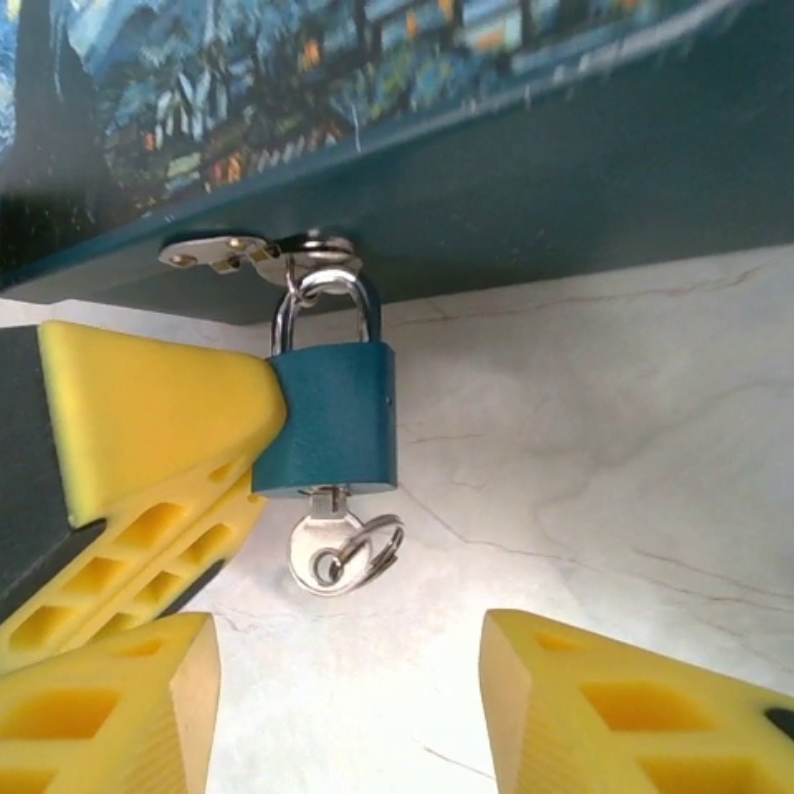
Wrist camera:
Prompt: What's the depth of the padlock in this frame in centimeters?
Response: 10.6

Prompt: The padlock — real length in centimeters?
Response: 3.8

Prompt: Would you mind estimating how wide the padlock is in centimeters?
Response: 1.9

Prompt: How far off is the tin from whoever took this picture in centimeters?
Response: 7.7

Prompt: How far apart are the padlock at pixel (331, 414) and the tin at pixel (311, 83) in real space, point to point in centimeters?
Response: 5.0

